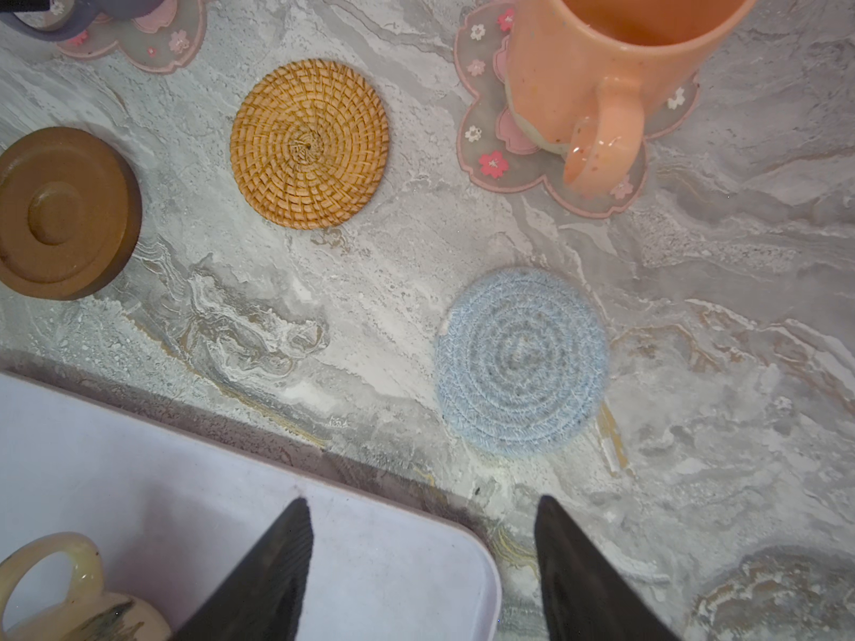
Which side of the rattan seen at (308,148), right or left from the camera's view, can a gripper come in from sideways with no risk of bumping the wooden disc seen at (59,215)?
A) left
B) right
B
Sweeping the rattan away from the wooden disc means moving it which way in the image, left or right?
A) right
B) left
A
